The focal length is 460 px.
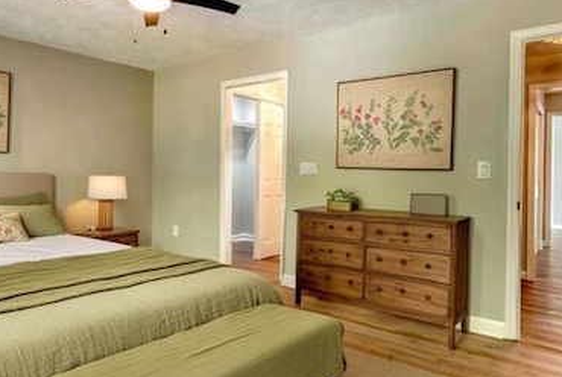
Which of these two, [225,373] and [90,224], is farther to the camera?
[90,224]

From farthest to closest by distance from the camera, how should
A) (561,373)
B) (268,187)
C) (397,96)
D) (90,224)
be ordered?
(268,187)
(90,224)
(397,96)
(561,373)

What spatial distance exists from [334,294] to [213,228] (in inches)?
73.5

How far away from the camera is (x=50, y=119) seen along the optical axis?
4495 mm

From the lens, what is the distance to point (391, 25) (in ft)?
13.1

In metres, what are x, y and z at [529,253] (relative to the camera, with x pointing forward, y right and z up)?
(5.56, 2.65, -0.69)

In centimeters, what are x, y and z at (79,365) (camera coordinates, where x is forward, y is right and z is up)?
(173, -78, -69)

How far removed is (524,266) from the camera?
18.2 feet

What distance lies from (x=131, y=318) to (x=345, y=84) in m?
2.97

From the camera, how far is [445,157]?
3785 millimetres

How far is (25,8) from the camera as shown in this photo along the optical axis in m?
3.37

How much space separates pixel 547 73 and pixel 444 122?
7.93 feet

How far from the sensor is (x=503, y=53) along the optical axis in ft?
11.6

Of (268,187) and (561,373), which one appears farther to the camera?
(268,187)

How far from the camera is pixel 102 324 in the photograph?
6.16ft

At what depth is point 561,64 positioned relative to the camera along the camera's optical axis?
5321 millimetres

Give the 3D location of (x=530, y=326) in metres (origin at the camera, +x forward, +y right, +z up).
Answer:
(3.88, 1.85, -1.03)

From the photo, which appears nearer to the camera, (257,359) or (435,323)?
(257,359)

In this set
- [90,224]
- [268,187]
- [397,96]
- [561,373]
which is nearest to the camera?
[561,373]

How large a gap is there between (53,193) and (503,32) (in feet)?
13.8

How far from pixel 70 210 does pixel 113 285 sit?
2798 millimetres

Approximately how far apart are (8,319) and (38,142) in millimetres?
3149

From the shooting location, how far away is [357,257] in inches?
145
